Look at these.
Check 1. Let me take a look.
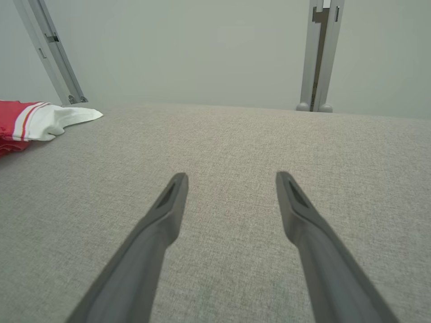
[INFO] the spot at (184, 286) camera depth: 15.3 cm
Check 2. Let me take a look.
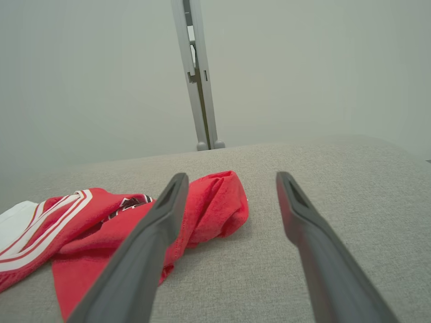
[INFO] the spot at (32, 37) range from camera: 72.7 cm
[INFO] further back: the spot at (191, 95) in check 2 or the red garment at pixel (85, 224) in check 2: the spot at (191, 95) in check 2
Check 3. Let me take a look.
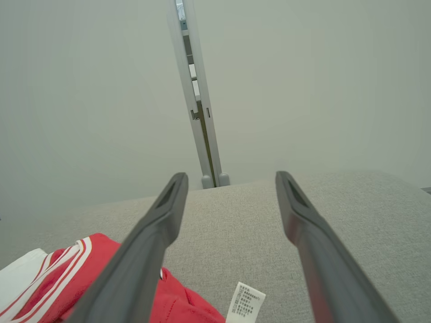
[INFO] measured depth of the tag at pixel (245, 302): 18.0 cm
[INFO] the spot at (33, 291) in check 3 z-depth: 27.4 cm
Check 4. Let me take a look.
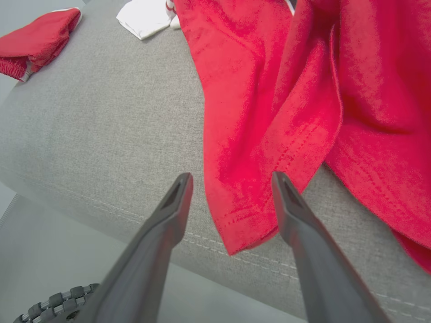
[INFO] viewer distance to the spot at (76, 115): 27.6 cm
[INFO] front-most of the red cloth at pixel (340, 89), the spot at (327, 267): the spot at (327, 267)
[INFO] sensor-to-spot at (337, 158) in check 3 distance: 83.3 cm
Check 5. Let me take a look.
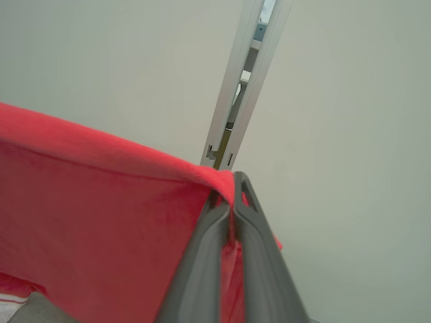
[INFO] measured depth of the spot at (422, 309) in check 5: 60.8 cm
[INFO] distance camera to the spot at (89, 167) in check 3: 90.0 cm
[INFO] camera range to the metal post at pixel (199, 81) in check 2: 79.0 cm
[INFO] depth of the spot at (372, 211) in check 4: 10.6 cm
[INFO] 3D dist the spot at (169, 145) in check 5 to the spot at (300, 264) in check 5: 50.1 cm
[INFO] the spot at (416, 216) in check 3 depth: 31.7 cm
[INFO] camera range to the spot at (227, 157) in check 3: 85.9 cm
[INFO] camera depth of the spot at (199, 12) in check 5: 47.4 cm
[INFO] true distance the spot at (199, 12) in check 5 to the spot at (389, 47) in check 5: 40.0 cm
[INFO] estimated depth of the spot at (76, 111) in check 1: 40.8 cm
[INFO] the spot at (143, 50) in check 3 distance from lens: 74.1 cm
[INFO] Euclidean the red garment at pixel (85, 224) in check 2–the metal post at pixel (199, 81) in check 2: 64.5 cm
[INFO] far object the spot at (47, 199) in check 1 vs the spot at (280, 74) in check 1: the spot at (280, 74) in check 1
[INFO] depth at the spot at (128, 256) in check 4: 6.7 cm
